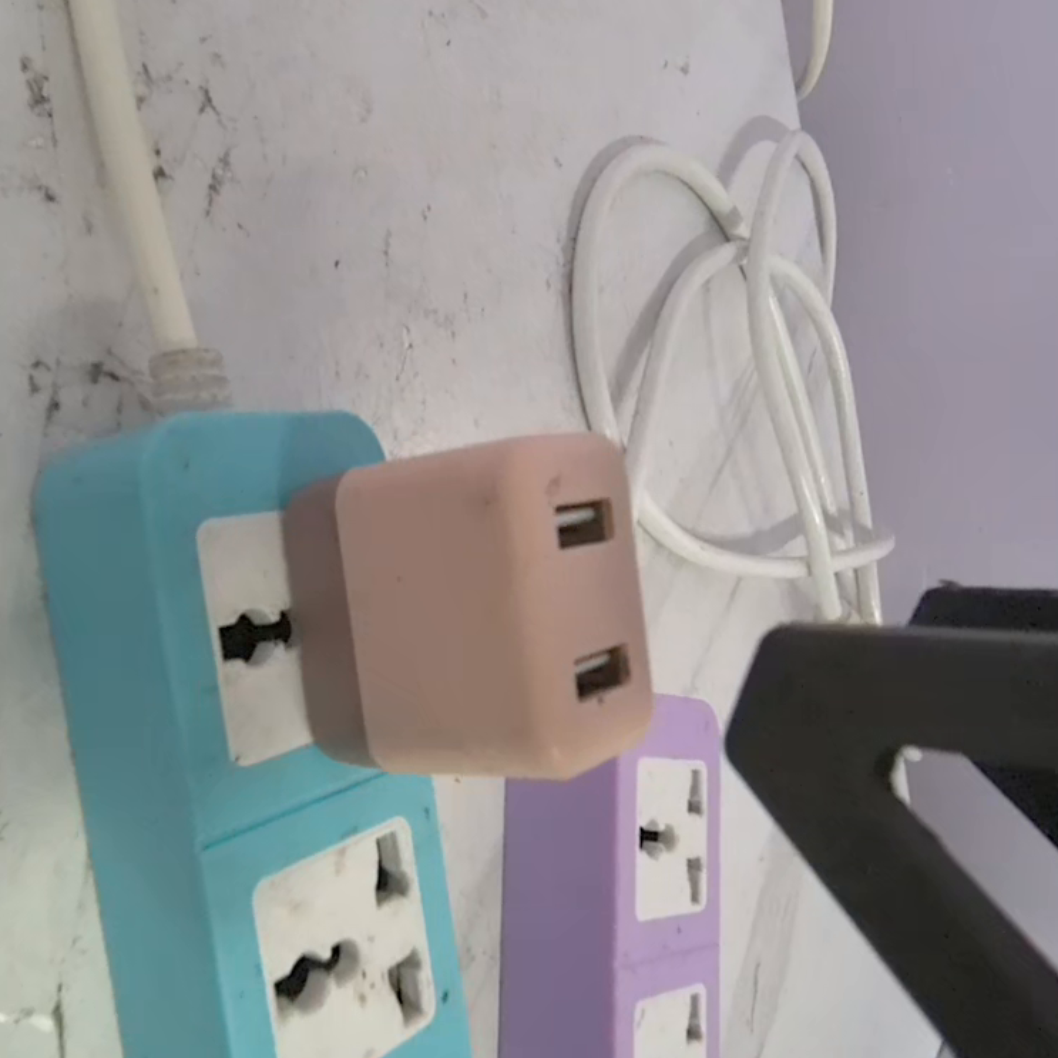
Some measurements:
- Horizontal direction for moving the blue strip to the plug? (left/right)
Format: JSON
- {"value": "right"}
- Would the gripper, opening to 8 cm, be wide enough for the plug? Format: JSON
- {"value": true}
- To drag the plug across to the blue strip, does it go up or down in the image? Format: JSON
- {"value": "down"}
